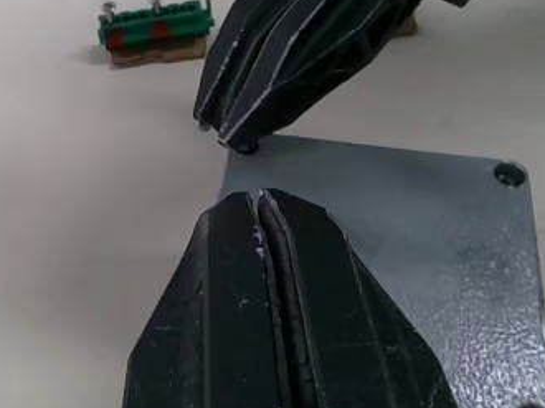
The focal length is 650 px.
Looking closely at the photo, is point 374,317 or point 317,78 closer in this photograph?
point 374,317

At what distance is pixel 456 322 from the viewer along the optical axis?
134 mm

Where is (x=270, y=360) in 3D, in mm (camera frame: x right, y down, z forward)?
(0, 15, 63)

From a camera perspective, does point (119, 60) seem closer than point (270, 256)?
No

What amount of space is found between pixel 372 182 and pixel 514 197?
0.03 meters

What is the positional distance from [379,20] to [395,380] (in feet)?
0.32

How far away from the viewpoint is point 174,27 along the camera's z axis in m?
0.26

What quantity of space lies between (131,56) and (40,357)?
128 mm

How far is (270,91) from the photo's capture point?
137mm

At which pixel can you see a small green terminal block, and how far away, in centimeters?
[156,30], 25.6 centimeters

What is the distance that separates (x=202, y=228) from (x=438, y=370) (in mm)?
32

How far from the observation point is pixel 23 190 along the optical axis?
22.3 centimetres

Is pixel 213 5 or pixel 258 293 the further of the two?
pixel 213 5

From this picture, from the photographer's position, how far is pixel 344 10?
0.14 m

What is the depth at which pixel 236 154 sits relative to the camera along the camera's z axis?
0.15 metres

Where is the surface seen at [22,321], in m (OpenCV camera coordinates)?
(-0.076, 0.036, 0.193)

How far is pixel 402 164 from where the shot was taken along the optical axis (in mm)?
152

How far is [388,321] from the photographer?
0.07 metres
